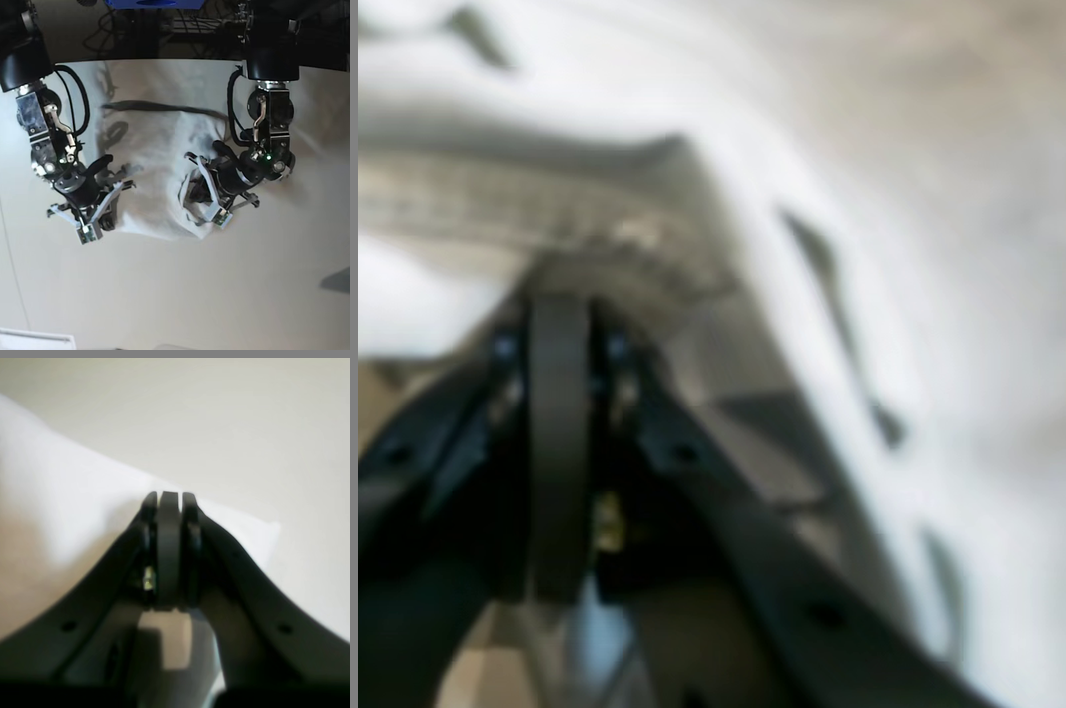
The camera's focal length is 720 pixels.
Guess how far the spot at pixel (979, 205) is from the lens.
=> Close to 16.5 cm.
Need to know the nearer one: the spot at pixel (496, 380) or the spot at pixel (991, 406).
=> It's the spot at pixel (496, 380).
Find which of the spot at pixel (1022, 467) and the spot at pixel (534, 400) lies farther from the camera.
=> The spot at pixel (1022, 467).
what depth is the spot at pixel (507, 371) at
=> Estimated at 9.8 cm.
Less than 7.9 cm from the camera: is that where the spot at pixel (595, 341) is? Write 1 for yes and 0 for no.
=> 0
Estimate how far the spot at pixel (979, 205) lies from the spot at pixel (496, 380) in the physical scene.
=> My estimate is 11.2 cm.
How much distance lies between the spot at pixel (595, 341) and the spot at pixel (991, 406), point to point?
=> Approximately 8.7 cm.
